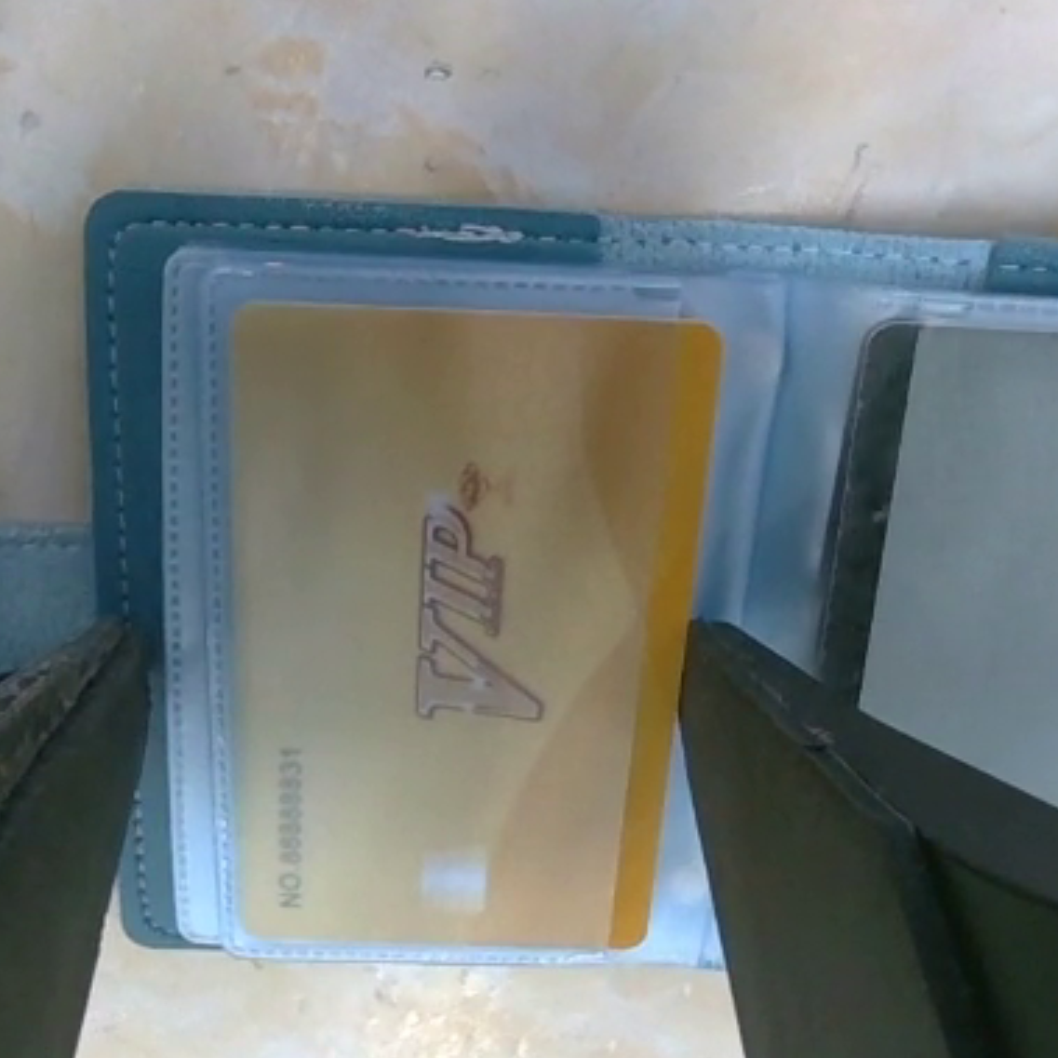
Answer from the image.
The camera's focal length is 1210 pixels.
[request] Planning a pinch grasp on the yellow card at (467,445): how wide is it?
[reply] The yellow card at (467,445) is roughly 0.054 m across.
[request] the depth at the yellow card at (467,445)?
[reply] From the viewpoint of this photo, the yellow card at (467,445) is 0.136 m away.
